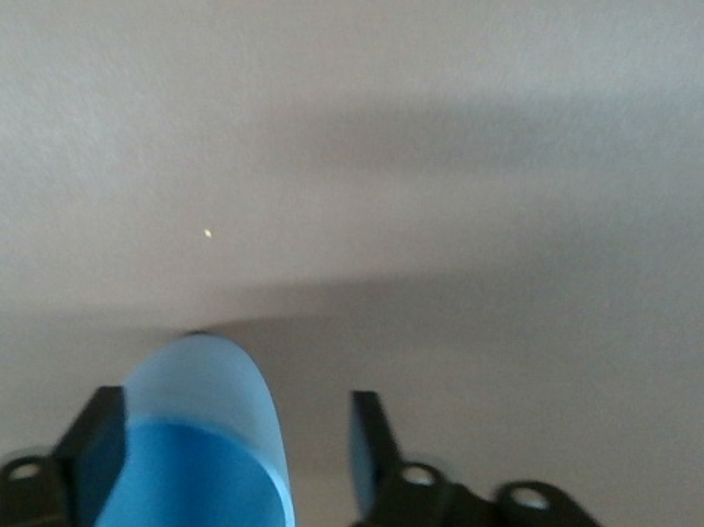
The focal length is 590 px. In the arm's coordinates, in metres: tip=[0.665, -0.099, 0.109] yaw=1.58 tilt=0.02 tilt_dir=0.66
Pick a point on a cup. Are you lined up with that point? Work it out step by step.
Cup: pixel (233, 423)
Where the gripper would land: (249, 326)
Offset right in the image ≈ -0.003 m
Offset up in the image ≈ -0.006 m
Image right, in the arm's axes = (cos(yaw), sin(yaw)) = (cos(1.58), sin(1.58)) = (-0.009, 1.000)
Image up, in the arm's axes = (-sin(yaw), cos(yaw)) = (-1.000, -0.009)
Move = offset right * image right + offset up * image up = -0.003 * (-0.009, 1.000) + (-0.006) * (-1.000, -0.009) = (0.006, -0.003) m
Goal = tip + move = (0.665, -0.099) + (0.006, -0.003) = (0.671, -0.102) m
Distance to move = sqrt(0.006^2 + (-0.003)^2) = 0.007 m
Lined up (within 0.02 m)? 0.007 < 0.02, so yes
